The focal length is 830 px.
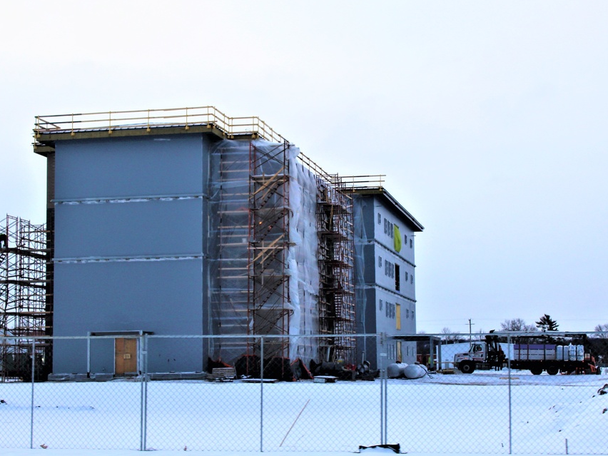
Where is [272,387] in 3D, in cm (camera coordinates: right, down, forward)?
(-111, 569, 2959)

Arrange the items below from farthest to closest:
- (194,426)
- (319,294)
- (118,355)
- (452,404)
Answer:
(319,294), (118,355), (452,404), (194,426)

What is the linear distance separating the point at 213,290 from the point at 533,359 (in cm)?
2577

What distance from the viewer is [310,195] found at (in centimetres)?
5185

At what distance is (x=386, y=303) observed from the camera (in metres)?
65.9

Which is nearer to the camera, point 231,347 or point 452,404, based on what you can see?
point 452,404

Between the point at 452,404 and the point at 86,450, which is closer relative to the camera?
the point at 86,450

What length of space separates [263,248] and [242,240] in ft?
4.91

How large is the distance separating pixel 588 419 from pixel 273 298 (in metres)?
26.5

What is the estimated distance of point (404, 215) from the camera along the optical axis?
73.3 metres

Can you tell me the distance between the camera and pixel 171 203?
44325 millimetres

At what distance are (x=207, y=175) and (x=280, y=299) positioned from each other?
7.79 m

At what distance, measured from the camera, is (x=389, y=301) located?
6716 centimetres

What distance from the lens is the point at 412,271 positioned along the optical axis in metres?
79.2

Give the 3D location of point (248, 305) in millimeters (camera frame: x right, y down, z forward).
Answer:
(-2882, 4054, 43298)

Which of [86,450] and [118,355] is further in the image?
[118,355]

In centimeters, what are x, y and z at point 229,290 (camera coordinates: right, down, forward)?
(-399, 336, 4443)

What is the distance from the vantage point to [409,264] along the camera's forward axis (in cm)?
7798

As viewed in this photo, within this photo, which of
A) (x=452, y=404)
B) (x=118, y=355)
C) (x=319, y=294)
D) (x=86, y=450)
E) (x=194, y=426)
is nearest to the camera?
(x=86, y=450)

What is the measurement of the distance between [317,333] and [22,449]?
37057mm

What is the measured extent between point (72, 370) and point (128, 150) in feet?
39.7

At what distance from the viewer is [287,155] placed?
45.6m

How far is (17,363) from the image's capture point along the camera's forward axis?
46.9 metres
